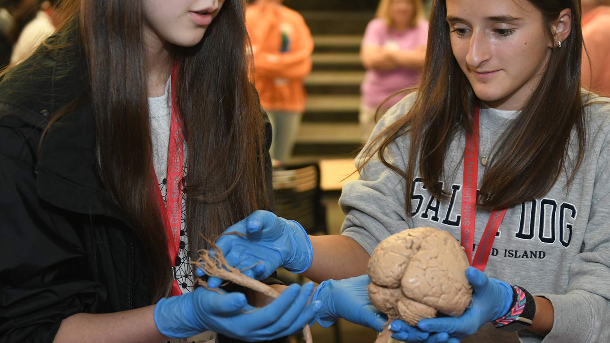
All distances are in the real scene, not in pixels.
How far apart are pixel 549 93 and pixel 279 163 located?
6.80ft

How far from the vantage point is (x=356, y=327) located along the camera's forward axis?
13.1 feet

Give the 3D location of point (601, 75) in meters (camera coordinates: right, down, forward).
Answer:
(1.39, -0.45, 3.28)

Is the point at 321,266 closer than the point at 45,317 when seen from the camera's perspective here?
No

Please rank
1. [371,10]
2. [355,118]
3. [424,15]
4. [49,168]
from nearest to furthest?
[49,168] < [424,15] < [355,118] < [371,10]

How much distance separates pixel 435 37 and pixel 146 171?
67 cm

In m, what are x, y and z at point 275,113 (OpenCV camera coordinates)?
(-0.19, -0.38, 4.64)

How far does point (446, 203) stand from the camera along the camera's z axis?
4.52ft

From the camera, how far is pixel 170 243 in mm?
1249

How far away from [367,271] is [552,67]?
1.79 ft

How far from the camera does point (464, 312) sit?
116 centimetres

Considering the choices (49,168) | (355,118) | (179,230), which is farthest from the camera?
(355,118)

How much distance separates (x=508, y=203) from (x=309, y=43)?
328cm

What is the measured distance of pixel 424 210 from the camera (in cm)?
139

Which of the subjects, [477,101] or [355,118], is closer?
[477,101]

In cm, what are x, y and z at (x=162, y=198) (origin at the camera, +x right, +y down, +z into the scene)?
(-25, 5, 126)

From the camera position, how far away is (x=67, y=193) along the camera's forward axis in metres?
1.08

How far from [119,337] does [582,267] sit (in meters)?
0.79

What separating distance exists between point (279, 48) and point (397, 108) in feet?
9.32

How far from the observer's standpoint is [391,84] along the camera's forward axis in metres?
4.43

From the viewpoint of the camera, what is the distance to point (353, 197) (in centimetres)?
145

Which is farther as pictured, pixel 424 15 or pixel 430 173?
pixel 424 15

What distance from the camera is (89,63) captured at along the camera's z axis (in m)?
1.17
